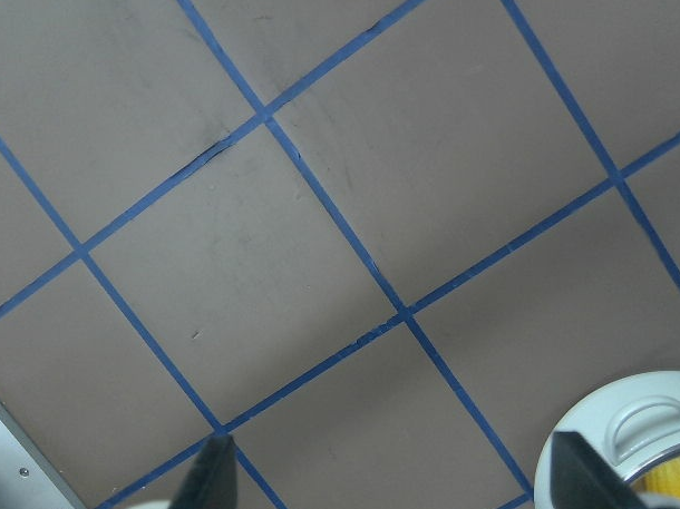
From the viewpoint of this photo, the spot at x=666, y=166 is 18.7 in away.
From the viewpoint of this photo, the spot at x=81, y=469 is 22.8 in away.
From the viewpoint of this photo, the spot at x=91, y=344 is 21.8 in away.
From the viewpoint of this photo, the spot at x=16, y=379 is 22.3 in away.
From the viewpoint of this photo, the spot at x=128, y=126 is 20.0 in away.
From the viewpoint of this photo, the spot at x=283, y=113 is 19.5 in away.
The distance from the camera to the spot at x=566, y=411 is 20.6 in.
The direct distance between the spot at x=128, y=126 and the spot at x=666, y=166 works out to 20.2 in.
